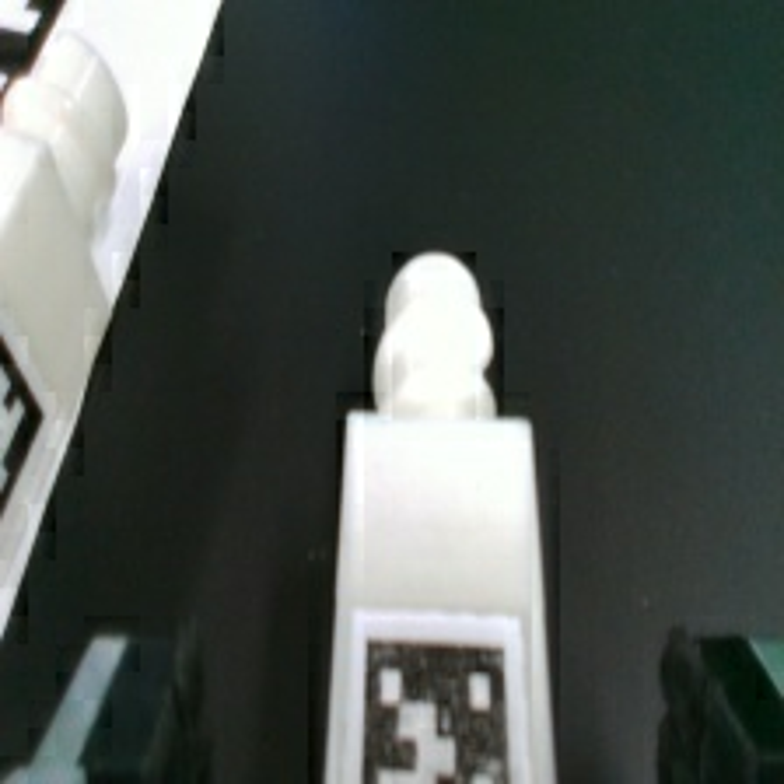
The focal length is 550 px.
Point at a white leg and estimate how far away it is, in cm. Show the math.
Position in the image: (439, 491)
Edge pixels: (341, 518), (537, 518)
Apparent size = 537 − 341 = 196 px
Physical size ≈ 3.0 cm
Distance from the camera = focal length × physical size / apparent size = 550 × 3.0 / 196 = 8.4 cm
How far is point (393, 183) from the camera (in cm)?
15.4
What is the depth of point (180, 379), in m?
0.131
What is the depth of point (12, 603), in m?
0.112
